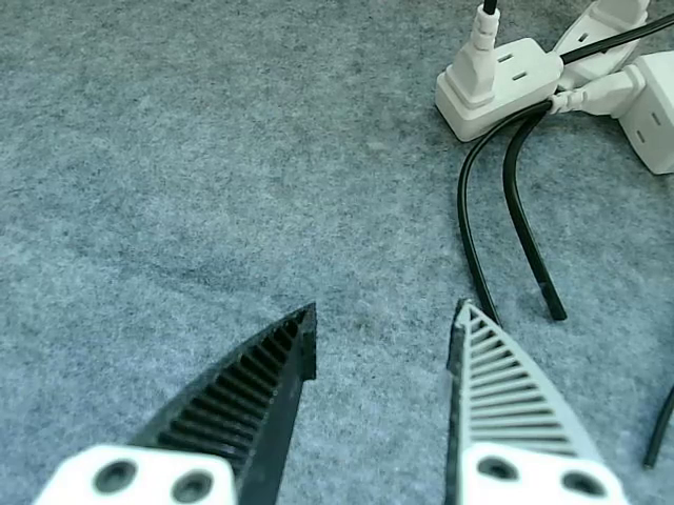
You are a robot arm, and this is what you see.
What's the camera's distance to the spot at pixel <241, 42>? It's roughly 26.5 centimetres from the lens.
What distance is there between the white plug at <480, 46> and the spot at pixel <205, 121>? roughly 13.2 centimetres
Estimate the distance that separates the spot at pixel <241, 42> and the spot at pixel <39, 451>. It comes to 21.7 centimetres.
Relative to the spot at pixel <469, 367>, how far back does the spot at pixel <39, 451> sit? My estimate is 6.1 centimetres.
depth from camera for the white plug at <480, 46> 18.9 centimetres from the camera.
